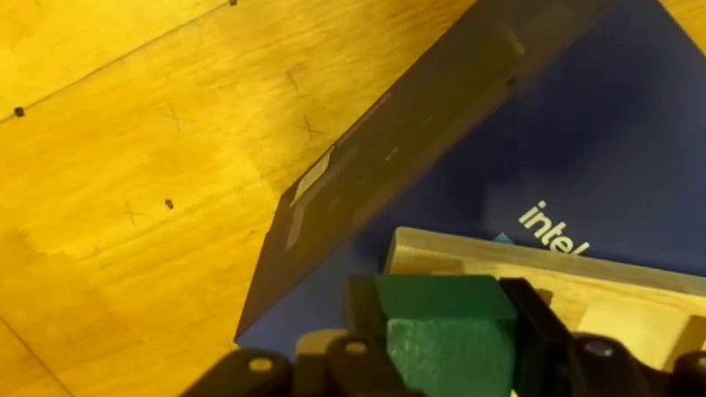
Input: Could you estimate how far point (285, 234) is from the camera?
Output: ~276 millimetres.
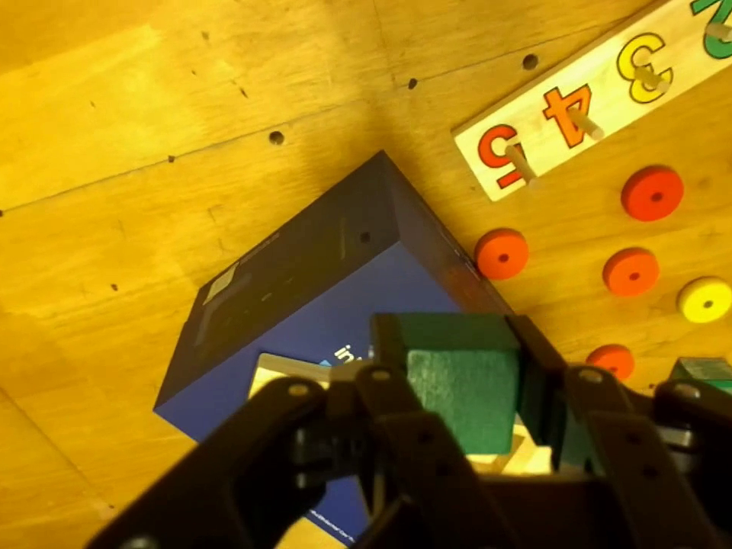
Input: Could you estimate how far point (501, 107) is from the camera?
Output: ~334 millimetres.
